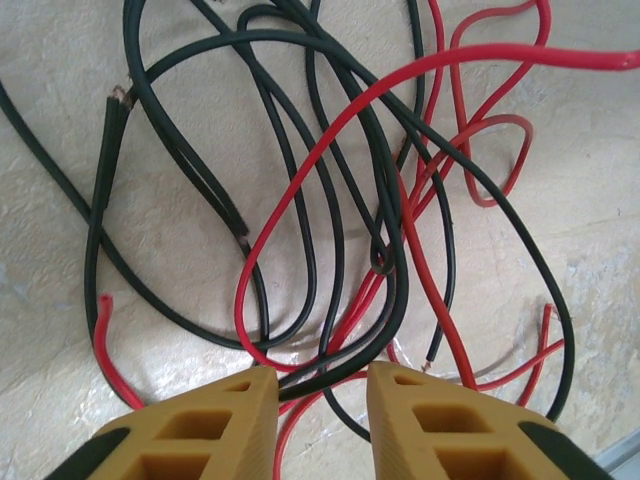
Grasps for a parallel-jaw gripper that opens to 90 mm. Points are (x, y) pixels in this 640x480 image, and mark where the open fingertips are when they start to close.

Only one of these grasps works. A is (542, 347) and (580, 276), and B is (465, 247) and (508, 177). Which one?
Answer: B

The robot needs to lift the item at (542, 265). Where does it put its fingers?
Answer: [[471, 239], [505, 188]]

